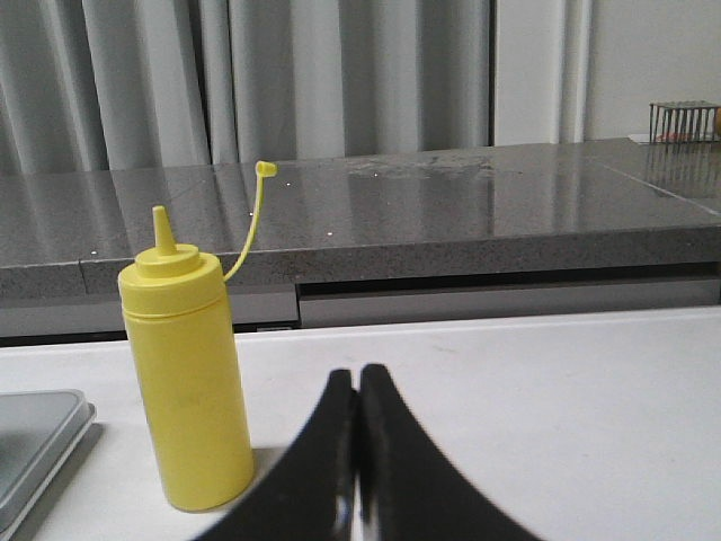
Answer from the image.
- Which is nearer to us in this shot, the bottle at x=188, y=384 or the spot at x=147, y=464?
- the bottle at x=188, y=384
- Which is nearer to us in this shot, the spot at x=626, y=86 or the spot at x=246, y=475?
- the spot at x=246, y=475
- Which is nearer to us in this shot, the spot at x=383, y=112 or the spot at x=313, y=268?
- the spot at x=313, y=268
